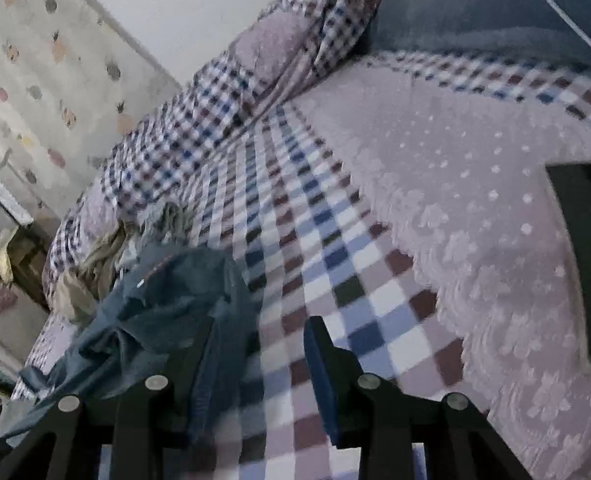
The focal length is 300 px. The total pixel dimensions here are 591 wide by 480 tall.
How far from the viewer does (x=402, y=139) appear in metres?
0.375

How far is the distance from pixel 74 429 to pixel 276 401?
0.169 m

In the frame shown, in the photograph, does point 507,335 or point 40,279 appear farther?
point 40,279

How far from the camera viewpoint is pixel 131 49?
1.007 meters

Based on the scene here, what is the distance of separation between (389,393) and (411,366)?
10.5 cm

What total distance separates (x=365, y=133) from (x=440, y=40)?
321 millimetres

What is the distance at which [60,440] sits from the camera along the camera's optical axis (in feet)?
0.135

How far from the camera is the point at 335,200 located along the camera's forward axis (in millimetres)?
364

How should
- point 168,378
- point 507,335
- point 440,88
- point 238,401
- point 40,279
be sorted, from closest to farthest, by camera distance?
point 168,378 → point 507,335 → point 238,401 → point 440,88 → point 40,279

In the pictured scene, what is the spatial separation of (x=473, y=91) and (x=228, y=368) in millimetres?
474

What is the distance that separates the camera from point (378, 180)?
34.2 centimetres

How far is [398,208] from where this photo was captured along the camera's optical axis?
0.268m

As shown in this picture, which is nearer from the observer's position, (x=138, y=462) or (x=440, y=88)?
(x=138, y=462)

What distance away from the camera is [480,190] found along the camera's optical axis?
0.212 metres

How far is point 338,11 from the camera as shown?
26.98 inches

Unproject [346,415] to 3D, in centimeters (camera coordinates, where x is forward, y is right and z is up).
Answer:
(7.0, 1.5, -4.6)

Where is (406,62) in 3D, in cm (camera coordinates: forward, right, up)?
(57.4, 26.5, 40.2)

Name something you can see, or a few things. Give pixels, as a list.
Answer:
- blue pillow (513, 5)
- teal garment (169, 299)
